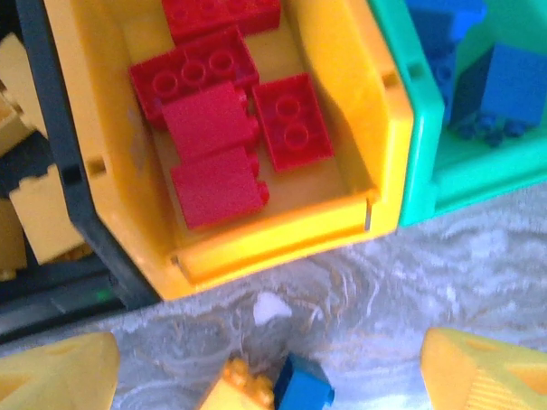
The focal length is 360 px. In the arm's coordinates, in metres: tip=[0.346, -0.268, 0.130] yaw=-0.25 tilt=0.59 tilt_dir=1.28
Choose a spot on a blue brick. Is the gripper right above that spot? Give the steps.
Blue brick: pixel (298, 407)
Spot straight below the gripper: (262, 307)
Error right in the picture: about 0.016 m
Error up in the picture: about -0.044 m
Picture right, in the arm's axes = (cos(yaw), sin(yaw)) = (cos(-0.25), sin(-0.25)) = (0.969, -0.247)
Picture up, in the arm's axes = (-sin(yaw), cos(yaw)) = (0.247, 0.969)
Move = error right * picture right + error up * picture up = 0.016 * (0.969, -0.247) + (-0.044) * (0.247, 0.969) = (0.005, -0.047) m
Goal = tip + move = (0.346, -0.268) + (0.005, -0.047) = (0.351, -0.315) m
Distance to move = sqrt(0.005^2 + (-0.047)^2) = 0.047 m
Lined up (within 0.02 m)? 0.047 >= 0.02, so no
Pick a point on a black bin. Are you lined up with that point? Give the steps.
Black bin: pixel (54, 118)
Spot straight below the gripper: (262, 307)
Error right in the picture: about -0.078 m
Error up in the picture: about 0.077 m
Picture right, in the arm's axes = (cos(yaw), sin(yaw)) = (cos(-0.25), sin(-0.25)) = (0.969, -0.247)
Picture up, in the arm's axes = (-sin(yaw), cos(yaw)) = (0.247, 0.969)
Move = error right * picture right + error up * picture up = -0.078 * (0.969, -0.247) + 0.077 * (0.247, 0.969) = (-0.057, 0.094) m
Goal = tip + move = (0.346, -0.268) + (-0.057, 0.094) = (0.289, -0.174) m
Distance to move = sqrt((-0.057)^2 + 0.094^2) = 0.110 m
Lined up (within 0.02 m)? 0.110 >= 0.02, so no
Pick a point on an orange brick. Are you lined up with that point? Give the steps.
Orange brick: pixel (235, 397)
Spot straight below the gripper: (262, 307)
Error right in the picture: about -0.013 m
Error up in the picture: about -0.038 m
Picture right, in the arm's axes = (cos(yaw), sin(yaw)) = (cos(-0.25), sin(-0.25)) = (0.969, -0.247)
Picture up, in the arm's axes = (-sin(yaw), cos(yaw)) = (0.247, 0.969)
Move = error right * picture right + error up * picture up = -0.013 * (0.969, -0.247) + (-0.038) * (0.247, 0.969) = (-0.022, -0.034) m
Goal = tip + move = (0.346, -0.268) + (-0.022, -0.034) = (0.324, -0.302) m
Distance to move = sqrt((-0.022)^2 + (-0.034)^2) = 0.040 m
Lined up (within 0.02 m)? 0.040 >= 0.02, so no
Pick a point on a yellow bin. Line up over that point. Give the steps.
Yellow bin: pixel (366, 100)
Spot straight below the gripper: (262, 307)
Error right in the picture: about 0.042 m
Error up in the picture: about 0.090 m
Picture right, in the arm's axes = (cos(yaw), sin(yaw)) = (cos(-0.25), sin(-0.25)) = (0.969, -0.247)
Picture up, in the arm's axes = (-sin(yaw), cos(yaw)) = (0.247, 0.969)
Move = error right * picture right + error up * picture up = 0.042 * (0.969, -0.247) + 0.090 * (0.247, 0.969) = (0.063, 0.077) m
Goal = tip + move = (0.346, -0.268) + (0.063, 0.077) = (0.409, -0.191) m
Distance to move = sqrt(0.063^2 + 0.077^2) = 0.099 m
Lined up before moving (within 0.02 m)? 0.099 >= 0.02, so no
